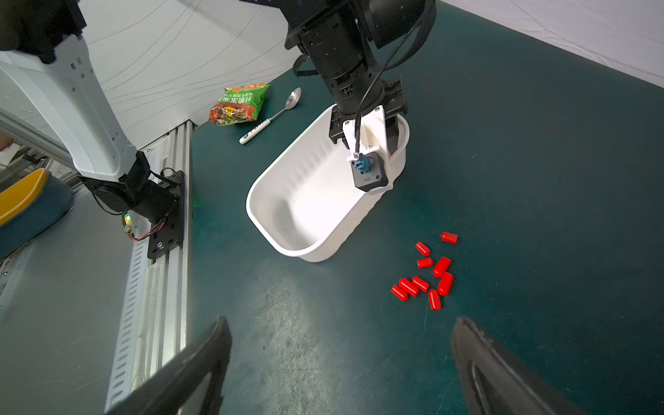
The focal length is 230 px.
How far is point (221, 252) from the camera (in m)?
0.410
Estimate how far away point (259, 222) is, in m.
0.361
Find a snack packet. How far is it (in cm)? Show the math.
Location: (238, 105)
Opposite edges: (211, 108), (263, 101)
Apparent span = √((263 - 211)² + (108 - 101)²) = 52 px
Actual span ≈ 12.6 cm
Depth = focal length · actual span / apparent span = 230 · 12.6 / 52 = 55.7 cm
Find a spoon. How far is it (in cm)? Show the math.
Location: (296, 94)
Opposite edges: (243, 144), (301, 92)
Apparent span = √((301 - 243)² + (144 - 92)²) = 78 px
Actual span ≈ 18.4 cm
Depth = focal length · actual span / apparent span = 230 · 18.4 / 78 = 54.3 cm
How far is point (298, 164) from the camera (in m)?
0.415
